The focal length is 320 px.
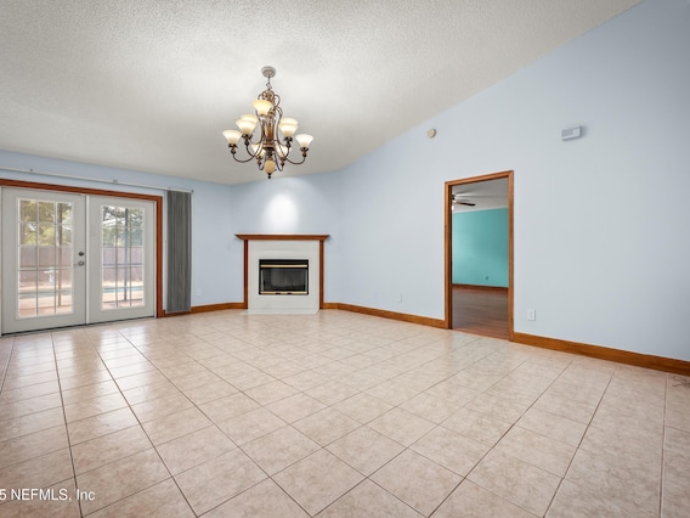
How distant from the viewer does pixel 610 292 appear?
3110mm

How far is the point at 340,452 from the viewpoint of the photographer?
1731 mm

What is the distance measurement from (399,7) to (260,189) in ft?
15.2

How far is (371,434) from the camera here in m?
1.91

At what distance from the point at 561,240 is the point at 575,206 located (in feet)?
1.23

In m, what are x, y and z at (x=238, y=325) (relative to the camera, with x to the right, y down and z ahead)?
(-1.65, 1.03, 5.01)

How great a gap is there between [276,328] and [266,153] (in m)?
2.65

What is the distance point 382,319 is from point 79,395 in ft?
12.7

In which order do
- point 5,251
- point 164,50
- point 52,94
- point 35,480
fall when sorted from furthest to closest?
point 5,251 → point 52,94 → point 164,50 → point 35,480

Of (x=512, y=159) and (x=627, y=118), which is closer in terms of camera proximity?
(x=627, y=118)

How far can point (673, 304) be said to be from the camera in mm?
2793

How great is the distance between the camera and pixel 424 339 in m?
4.00

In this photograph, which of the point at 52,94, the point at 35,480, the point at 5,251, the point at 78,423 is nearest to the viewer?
the point at 35,480

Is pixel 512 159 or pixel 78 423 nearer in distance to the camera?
pixel 78 423

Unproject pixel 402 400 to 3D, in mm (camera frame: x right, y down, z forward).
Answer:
(427, 1043, 2341)

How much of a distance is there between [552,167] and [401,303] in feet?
9.00

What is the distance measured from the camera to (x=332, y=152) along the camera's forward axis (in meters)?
5.26

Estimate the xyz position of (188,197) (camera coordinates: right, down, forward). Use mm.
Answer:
(-2942, -1157, 6084)

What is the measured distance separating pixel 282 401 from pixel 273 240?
170 inches

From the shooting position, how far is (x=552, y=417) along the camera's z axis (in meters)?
2.07

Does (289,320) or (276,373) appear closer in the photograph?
(276,373)

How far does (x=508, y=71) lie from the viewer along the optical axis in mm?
3635

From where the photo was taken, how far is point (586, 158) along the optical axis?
3.23 metres
